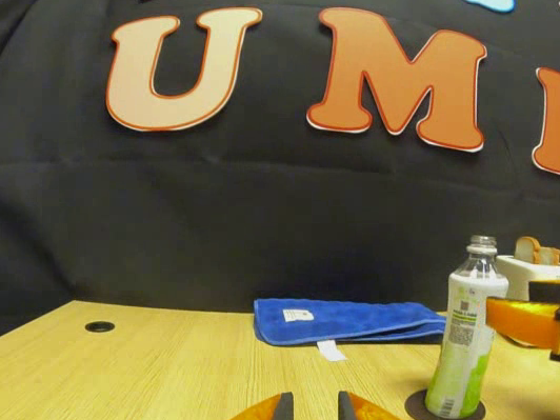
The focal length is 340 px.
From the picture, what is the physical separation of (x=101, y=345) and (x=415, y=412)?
456mm

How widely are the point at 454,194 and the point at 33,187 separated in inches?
33.42

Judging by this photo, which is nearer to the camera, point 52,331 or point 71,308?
point 52,331

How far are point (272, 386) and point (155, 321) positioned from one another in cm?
30.5

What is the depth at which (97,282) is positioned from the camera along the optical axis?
62.3 cm

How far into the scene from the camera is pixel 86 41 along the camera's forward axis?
569 millimetres

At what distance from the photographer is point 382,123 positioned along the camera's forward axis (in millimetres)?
595

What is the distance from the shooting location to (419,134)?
581mm

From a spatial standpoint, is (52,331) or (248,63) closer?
(52,331)

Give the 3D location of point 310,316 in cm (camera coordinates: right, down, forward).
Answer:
(5.2, 21.5, 57.1)

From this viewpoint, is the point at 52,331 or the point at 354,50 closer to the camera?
the point at 52,331

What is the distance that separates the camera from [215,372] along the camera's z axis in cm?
39.8

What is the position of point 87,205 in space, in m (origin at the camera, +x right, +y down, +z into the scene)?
(-0.389, -0.023, 0.605)

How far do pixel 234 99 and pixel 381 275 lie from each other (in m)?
0.48

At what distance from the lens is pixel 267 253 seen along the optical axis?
63.2 cm

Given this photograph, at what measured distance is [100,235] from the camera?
61.3cm

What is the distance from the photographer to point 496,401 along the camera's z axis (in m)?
0.28

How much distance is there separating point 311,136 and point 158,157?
0.947 feet

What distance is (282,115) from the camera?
1.986 feet

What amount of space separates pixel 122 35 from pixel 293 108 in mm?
429

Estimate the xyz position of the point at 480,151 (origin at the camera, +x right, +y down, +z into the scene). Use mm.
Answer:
(383, -144, 565)
